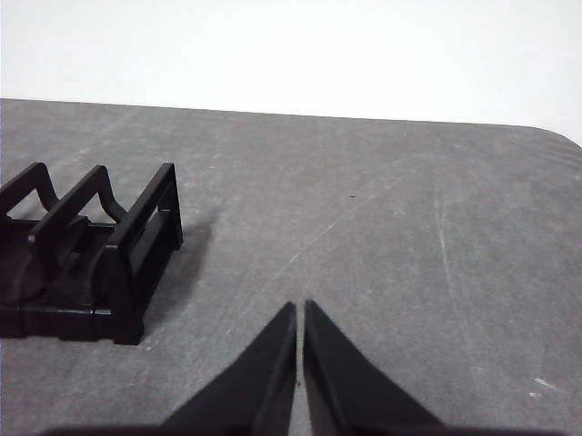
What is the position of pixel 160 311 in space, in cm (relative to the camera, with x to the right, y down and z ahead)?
(-10.0, 6.9, 30.0)

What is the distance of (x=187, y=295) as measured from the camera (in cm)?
31.5

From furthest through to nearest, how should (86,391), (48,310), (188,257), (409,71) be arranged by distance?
1. (409,71)
2. (188,257)
3. (48,310)
4. (86,391)

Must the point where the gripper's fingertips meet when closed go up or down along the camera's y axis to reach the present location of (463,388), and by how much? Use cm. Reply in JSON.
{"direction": "down", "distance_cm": 7.7}

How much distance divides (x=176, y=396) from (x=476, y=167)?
1.574 feet

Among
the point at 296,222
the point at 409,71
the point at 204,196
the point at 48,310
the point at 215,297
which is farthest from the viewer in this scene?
the point at 409,71

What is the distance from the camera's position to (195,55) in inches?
26.15

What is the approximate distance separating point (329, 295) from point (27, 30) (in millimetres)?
662

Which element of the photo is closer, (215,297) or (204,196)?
(215,297)

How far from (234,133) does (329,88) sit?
18.5 centimetres

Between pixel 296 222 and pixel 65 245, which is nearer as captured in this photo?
pixel 65 245

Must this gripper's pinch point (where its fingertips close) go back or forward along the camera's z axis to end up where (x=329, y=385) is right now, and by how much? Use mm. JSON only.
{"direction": "back", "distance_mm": 45}

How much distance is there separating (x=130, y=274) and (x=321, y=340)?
0.191 m

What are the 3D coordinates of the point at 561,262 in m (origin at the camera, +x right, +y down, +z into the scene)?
(0.241, 0.042, 0.378)

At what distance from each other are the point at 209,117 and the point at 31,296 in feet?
1.522

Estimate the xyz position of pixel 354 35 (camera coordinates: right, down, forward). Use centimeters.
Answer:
(8.8, -28.5, 64.6)

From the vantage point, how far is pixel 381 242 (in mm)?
390

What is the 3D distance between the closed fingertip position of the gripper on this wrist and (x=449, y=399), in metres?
0.175

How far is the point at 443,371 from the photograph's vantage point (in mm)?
267

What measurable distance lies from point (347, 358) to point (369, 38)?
2.133ft

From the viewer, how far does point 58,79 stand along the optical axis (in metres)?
0.687

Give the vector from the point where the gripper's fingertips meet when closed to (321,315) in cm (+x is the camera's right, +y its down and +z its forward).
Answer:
(0.5, -0.3, -1.3)

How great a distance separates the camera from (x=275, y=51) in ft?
2.165

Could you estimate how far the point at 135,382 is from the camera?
0.248 meters

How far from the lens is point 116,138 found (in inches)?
22.76

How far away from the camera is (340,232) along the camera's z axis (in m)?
0.401

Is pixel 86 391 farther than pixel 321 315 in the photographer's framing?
Yes
